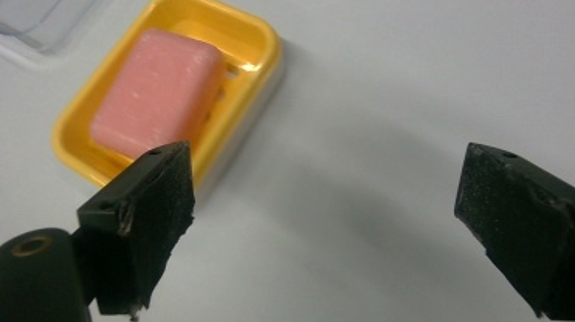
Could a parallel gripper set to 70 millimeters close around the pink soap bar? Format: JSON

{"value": true}

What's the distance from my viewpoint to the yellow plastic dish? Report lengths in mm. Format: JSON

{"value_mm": 222}

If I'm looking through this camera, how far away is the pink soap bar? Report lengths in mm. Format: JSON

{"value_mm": 182}

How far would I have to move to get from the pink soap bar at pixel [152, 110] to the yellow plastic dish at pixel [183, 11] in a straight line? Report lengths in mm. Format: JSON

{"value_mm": 81}

